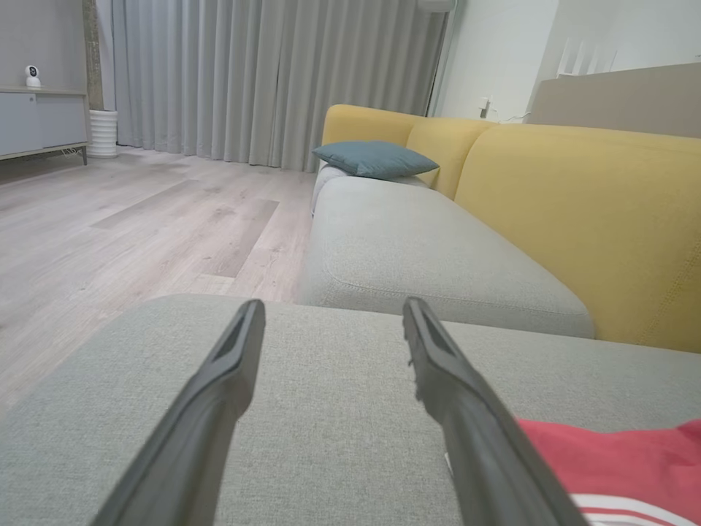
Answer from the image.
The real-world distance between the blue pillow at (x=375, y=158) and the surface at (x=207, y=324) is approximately 1.48 metres.
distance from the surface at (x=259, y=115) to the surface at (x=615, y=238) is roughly 3.45 metres
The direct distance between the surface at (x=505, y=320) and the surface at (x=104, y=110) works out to 3.53 metres.
